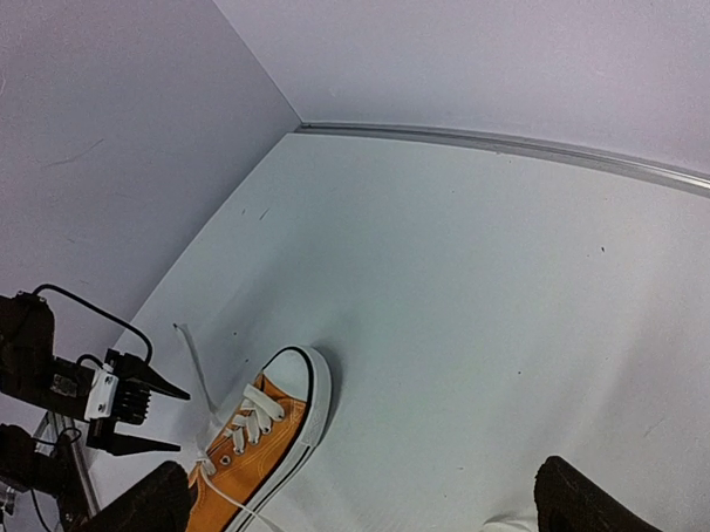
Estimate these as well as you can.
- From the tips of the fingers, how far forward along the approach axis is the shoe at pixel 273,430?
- 183 mm
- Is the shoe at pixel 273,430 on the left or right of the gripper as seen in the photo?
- left
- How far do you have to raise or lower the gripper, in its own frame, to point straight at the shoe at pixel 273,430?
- down: 182 mm
